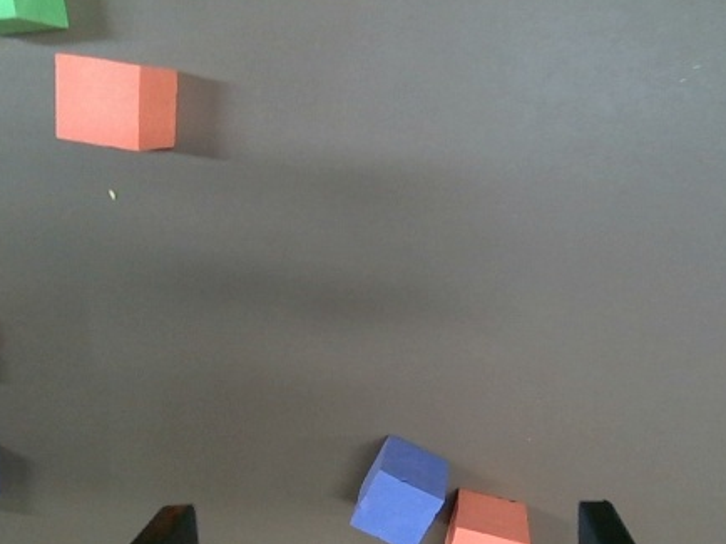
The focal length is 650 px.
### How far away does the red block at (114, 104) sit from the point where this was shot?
approx. 0.451 m

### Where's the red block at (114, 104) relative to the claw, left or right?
left

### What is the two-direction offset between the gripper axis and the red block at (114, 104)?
0.209 m left, 0.145 m up

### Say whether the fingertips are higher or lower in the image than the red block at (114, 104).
lower

